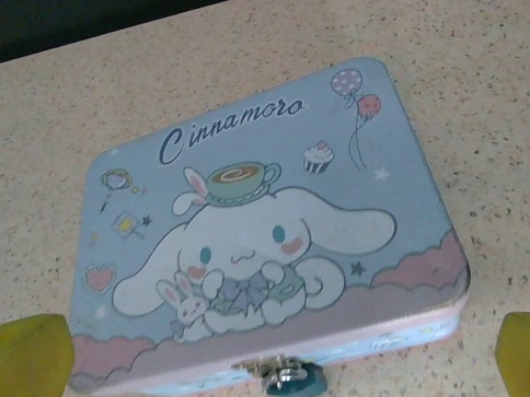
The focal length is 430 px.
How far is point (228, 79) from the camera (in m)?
0.355
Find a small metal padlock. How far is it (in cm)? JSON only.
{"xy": [292, 380], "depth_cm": 19.1}
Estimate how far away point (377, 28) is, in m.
0.327
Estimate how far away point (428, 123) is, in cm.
27.1
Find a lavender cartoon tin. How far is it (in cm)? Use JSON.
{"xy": [278, 223], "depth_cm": 18.5}
